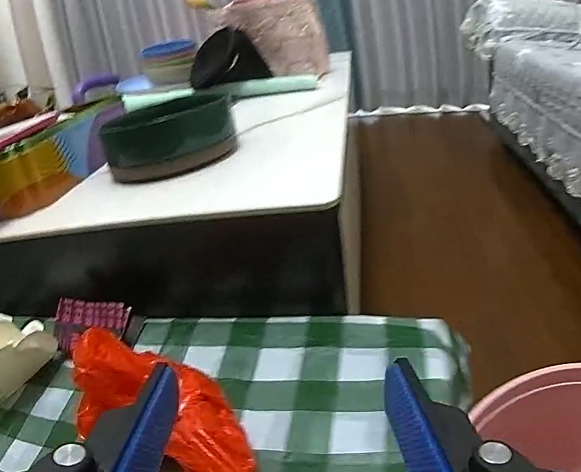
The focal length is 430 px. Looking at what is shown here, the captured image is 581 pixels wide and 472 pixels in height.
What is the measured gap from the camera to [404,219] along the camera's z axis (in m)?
1.13

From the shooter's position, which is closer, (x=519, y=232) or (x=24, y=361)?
(x=24, y=361)

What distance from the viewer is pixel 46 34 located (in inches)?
66.13

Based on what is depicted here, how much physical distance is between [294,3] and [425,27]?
143.3cm

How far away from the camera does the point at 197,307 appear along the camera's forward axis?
35.4 centimetres

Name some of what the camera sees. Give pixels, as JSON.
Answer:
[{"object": "red bag", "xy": [169, 437]}]

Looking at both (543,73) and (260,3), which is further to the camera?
(543,73)

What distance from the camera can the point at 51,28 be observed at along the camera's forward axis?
1.71 meters

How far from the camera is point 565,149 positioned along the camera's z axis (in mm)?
863

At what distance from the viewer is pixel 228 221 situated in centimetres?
30.8

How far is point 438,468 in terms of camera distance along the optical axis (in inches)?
2.89

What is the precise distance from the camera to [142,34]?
80.02 inches

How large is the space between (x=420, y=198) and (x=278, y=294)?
0.98 m

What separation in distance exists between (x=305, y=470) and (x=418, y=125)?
1.90 m

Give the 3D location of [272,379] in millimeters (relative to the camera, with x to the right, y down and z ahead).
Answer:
(-12, 99, 287)

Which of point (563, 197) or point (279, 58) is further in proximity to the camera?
point (563, 197)

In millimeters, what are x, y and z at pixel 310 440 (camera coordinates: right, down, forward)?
(13, 122, 237)

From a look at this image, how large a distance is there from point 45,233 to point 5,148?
0.384 ft
